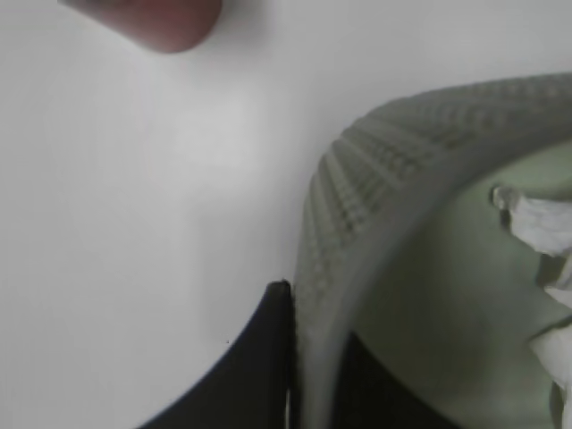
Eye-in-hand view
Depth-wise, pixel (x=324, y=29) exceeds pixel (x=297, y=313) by twelve centimetres.
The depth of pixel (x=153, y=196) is twenty-three centimetres.
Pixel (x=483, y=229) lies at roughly eighteen centimetres from the camera.
